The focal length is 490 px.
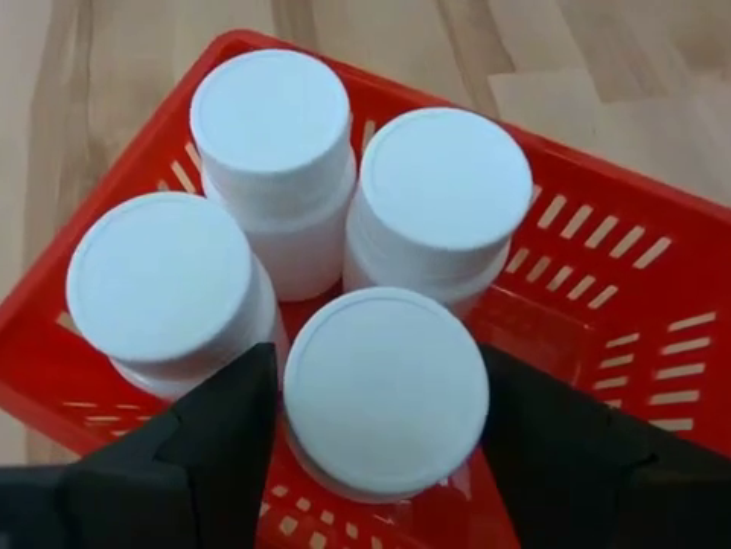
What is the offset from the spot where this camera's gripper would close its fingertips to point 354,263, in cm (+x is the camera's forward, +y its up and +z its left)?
(1.0, 2.3, 0.5)

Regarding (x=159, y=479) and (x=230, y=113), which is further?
(x=230, y=113)

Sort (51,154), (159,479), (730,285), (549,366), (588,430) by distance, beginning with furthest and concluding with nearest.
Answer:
(51,154) > (549,366) > (730,285) > (588,430) > (159,479)

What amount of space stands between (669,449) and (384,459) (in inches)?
1.58

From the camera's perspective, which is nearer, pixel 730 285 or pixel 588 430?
pixel 588 430

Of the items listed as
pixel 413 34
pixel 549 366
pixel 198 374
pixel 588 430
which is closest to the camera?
pixel 588 430

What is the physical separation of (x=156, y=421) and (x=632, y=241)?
12.6 cm

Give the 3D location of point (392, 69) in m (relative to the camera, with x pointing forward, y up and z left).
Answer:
(0.212, 0.087, -0.011)

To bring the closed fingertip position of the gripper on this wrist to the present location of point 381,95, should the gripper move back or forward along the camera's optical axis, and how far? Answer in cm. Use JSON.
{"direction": "forward", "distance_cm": 2.1}

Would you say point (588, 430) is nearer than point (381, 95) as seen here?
Yes

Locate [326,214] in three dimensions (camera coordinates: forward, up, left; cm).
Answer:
(11.7, 1.4, 0.9)

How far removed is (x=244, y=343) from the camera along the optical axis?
0.10 m

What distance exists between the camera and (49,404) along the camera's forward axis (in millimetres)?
98

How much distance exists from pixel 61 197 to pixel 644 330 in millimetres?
202

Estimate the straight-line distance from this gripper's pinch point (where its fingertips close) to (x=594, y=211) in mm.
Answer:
73

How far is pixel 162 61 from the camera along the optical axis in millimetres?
207

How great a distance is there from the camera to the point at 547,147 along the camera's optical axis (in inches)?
4.96

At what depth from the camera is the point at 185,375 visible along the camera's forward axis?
9.2 cm

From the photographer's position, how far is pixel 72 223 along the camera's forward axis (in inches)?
4.35

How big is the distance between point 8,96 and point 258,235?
0.523ft

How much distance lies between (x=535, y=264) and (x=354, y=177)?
2.67 inches

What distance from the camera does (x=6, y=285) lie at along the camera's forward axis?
0.16 metres

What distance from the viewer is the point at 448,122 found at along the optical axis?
0.354ft

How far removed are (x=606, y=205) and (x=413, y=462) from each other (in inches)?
3.46

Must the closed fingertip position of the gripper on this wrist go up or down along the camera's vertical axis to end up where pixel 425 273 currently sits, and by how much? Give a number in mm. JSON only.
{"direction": "up", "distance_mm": 20}

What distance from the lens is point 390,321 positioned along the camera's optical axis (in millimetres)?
91

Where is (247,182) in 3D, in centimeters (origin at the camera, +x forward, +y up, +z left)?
(10.3, 1.9, 2.5)
